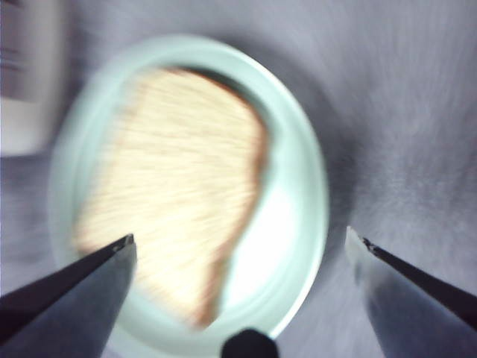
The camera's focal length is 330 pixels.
### I need the distance between the fingertips and the bread.
Estimated at 4 inches.

